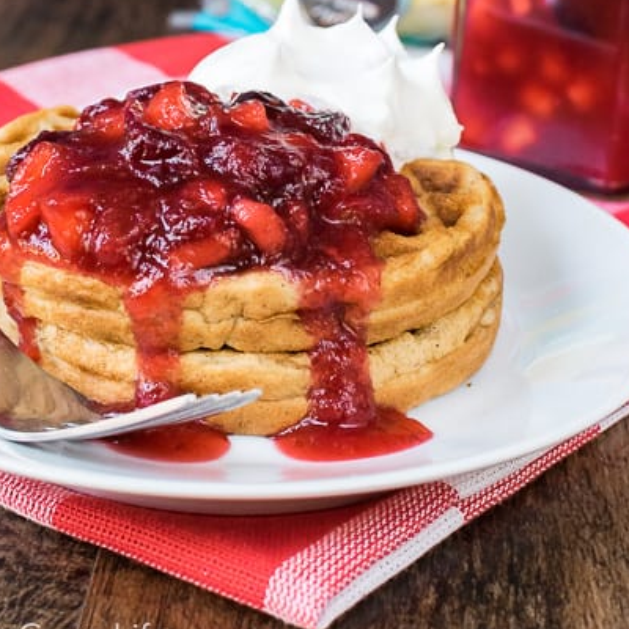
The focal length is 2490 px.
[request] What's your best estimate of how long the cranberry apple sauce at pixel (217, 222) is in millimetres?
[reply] 88
